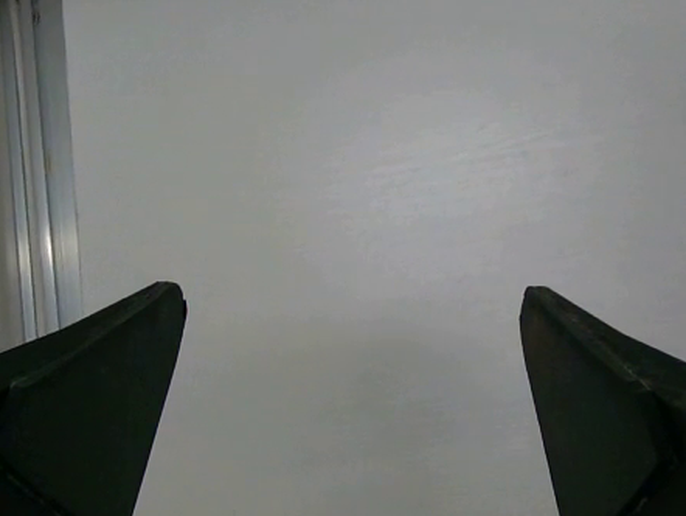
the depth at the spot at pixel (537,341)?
~13.3 centimetres
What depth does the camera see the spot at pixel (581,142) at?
~46.7 centimetres
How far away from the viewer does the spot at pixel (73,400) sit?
~10.2 centimetres
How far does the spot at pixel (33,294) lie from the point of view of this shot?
~52.5 centimetres
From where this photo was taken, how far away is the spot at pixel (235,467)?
~47.4 centimetres
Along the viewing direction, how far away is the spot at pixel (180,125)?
~51.1 centimetres
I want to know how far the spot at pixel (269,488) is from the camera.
~46.9 centimetres
